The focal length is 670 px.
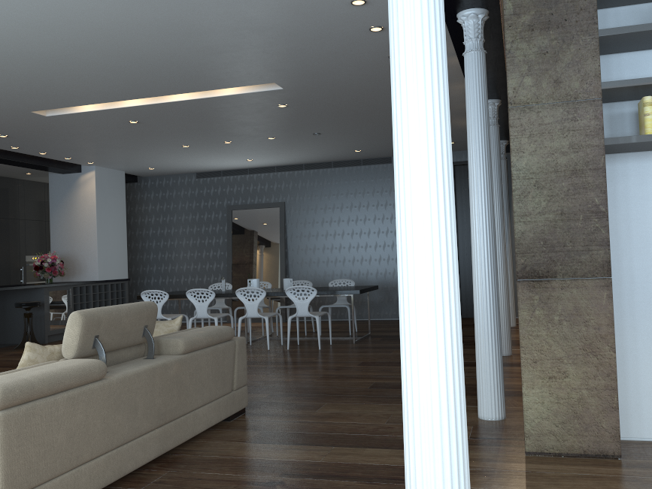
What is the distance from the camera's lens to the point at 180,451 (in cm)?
420

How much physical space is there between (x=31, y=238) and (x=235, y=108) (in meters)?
7.59

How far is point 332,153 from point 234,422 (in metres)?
7.37

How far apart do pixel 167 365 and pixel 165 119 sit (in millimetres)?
5012

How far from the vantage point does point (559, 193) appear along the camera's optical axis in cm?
377

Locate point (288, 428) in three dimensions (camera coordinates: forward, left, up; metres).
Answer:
(4.65, 0.26, -1.28)

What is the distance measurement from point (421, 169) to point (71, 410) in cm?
224

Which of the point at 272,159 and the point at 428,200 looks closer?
the point at 428,200

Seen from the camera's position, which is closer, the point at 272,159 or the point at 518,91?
the point at 518,91

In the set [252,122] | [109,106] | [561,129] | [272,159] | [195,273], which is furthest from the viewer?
[195,273]

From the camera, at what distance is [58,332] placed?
10887 millimetres

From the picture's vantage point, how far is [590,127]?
147 inches

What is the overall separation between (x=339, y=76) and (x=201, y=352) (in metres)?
3.43

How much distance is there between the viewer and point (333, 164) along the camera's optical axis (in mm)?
12572

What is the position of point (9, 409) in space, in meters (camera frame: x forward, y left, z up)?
(2.85, 1.34, -0.70)

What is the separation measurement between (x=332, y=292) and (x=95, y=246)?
5.12 m

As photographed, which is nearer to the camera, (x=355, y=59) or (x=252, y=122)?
(x=355, y=59)

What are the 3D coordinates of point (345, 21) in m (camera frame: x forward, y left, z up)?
(5.13, -0.15, 1.73)

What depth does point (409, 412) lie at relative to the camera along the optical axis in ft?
6.13

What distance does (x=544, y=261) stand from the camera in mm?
3793

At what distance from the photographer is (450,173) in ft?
6.18

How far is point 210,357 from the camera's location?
181 inches

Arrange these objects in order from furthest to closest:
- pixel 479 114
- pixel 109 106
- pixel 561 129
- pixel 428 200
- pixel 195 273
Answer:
pixel 195 273 → pixel 109 106 → pixel 479 114 → pixel 561 129 → pixel 428 200
